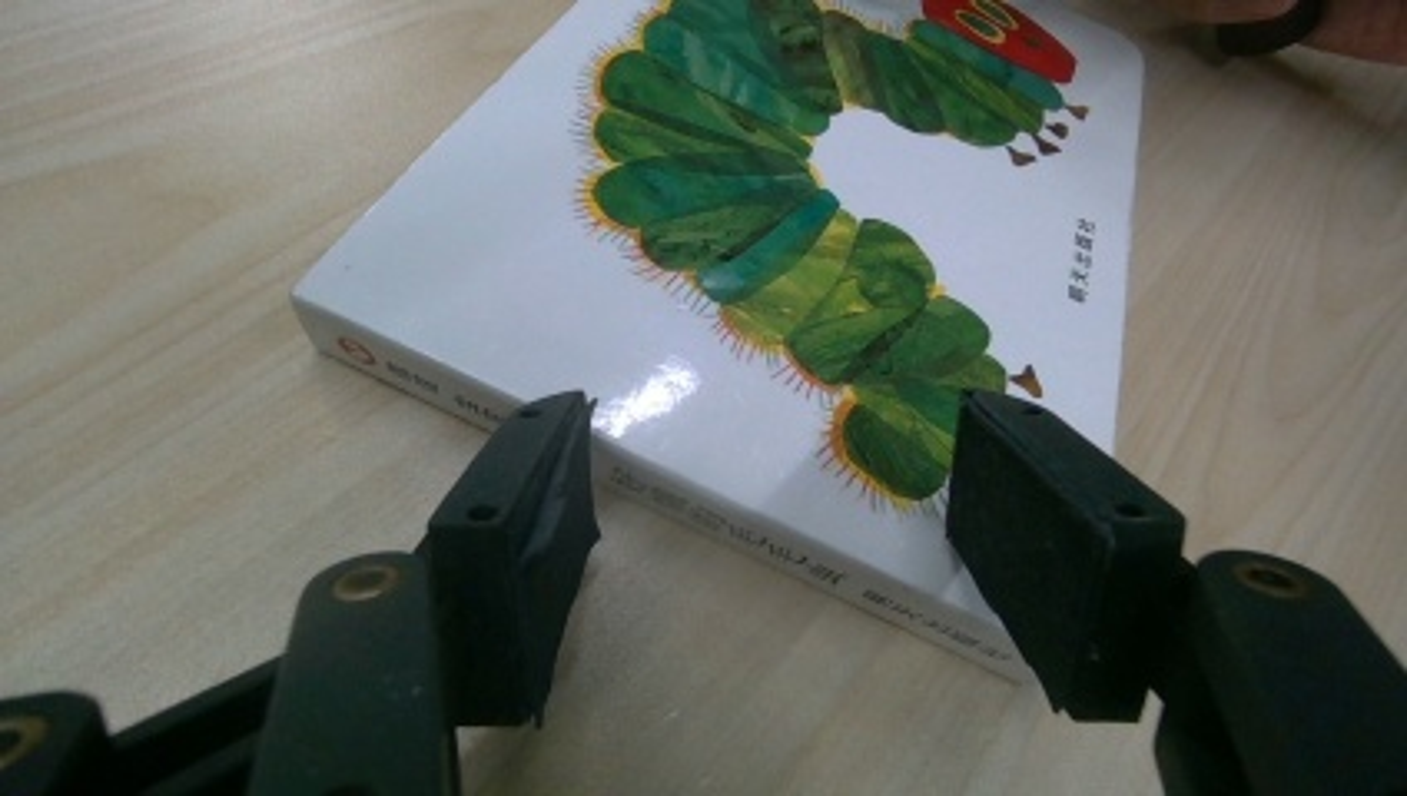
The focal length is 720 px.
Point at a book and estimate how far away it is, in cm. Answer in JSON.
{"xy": [758, 223], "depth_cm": 11.8}
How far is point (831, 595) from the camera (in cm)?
11.6
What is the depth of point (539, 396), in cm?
9.2
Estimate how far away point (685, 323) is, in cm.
10.3
